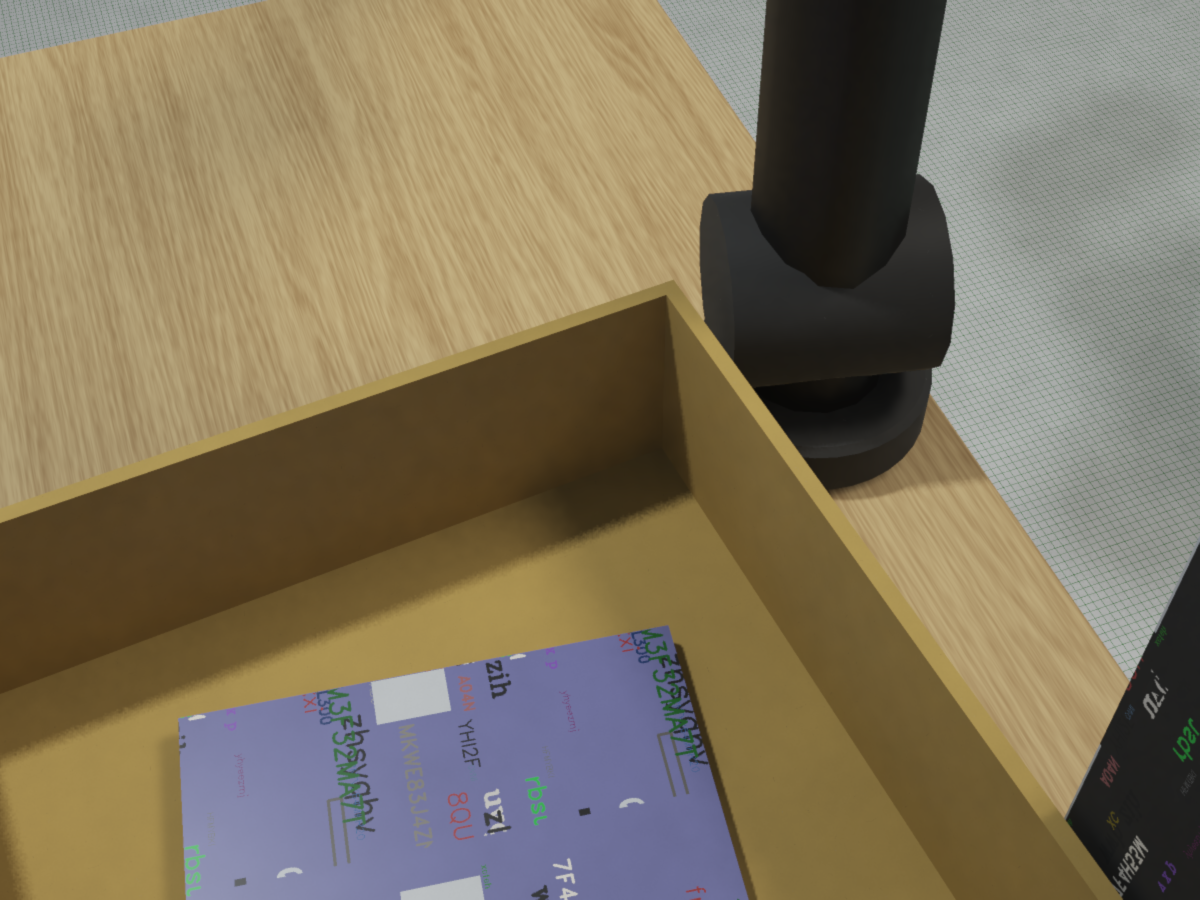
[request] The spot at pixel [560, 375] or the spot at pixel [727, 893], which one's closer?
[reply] the spot at pixel [727, 893]
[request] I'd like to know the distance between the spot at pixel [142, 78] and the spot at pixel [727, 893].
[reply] ~28.1in
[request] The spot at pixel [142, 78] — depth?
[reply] ~42.0in
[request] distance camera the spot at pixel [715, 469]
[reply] ~30.3in
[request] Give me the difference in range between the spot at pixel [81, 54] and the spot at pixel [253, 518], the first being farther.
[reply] ~13.8in
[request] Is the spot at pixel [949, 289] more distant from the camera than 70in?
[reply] no
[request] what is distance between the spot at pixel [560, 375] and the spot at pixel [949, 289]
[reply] ~7.7in
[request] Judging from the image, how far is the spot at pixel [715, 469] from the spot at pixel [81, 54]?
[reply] ~23.8in
